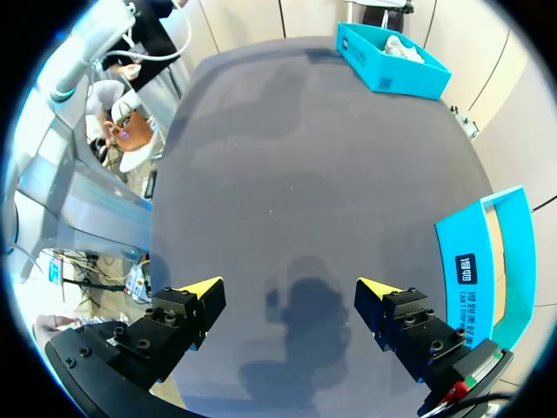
The point at (x=332, y=140) lies at roughly 14.7 inches from the camera.
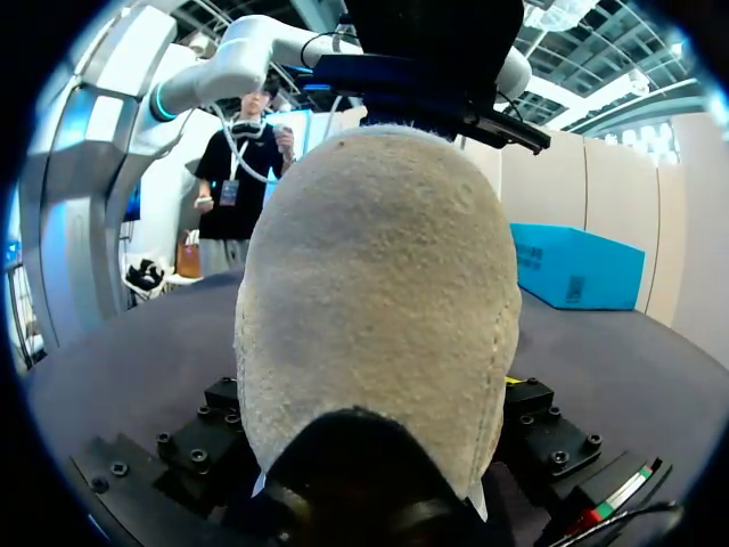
The point at (x=491, y=400) lies at roughly 1.9 inches from the camera.
